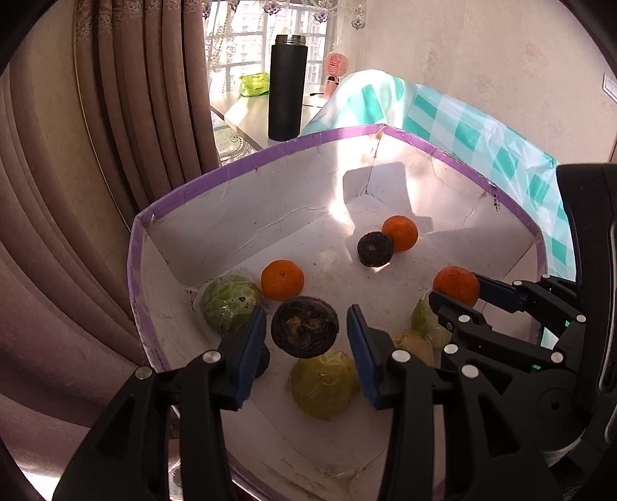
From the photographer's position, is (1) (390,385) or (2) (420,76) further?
(2) (420,76)

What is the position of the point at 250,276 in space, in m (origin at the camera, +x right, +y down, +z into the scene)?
(-0.062, 0.025, 0.249)

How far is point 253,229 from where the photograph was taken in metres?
0.249

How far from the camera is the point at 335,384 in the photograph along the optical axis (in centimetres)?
15.8

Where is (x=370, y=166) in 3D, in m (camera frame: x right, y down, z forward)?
(0.088, -0.122, 0.310)

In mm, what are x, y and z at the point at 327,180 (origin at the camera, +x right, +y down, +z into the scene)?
(24, -88, 279)

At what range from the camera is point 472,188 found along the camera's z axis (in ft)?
0.748

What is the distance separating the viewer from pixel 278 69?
0.321 m

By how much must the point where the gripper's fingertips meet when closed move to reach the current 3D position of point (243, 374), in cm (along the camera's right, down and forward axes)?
(-2.2, 0.7, -5.9)

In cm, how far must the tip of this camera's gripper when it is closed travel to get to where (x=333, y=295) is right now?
11.5

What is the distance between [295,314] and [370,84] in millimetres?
311

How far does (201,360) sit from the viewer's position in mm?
71

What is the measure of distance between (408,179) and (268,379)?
290mm

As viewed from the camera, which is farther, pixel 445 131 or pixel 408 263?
pixel 445 131

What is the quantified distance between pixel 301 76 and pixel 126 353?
1.945 ft

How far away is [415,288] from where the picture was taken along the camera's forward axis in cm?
25.1

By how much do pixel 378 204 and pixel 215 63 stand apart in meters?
0.884

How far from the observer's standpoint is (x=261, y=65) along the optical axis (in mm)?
900

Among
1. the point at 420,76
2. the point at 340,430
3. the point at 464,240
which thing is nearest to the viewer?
the point at 340,430

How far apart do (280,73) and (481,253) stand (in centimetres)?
42.2

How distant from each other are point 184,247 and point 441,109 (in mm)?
563

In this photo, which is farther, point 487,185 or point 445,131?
point 445,131

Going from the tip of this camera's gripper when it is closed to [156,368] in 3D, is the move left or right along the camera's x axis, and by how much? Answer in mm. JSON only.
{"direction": "left", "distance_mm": 67}

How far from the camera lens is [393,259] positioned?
0.902 feet

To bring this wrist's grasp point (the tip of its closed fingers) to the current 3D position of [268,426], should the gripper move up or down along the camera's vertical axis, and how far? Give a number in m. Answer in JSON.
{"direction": "down", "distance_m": 0.107}

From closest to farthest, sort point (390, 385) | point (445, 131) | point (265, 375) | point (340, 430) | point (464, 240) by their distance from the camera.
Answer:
point (390, 385)
point (340, 430)
point (265, 375)
point (464, 240)
point (445, 131)

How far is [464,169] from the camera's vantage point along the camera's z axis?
22.5 cm
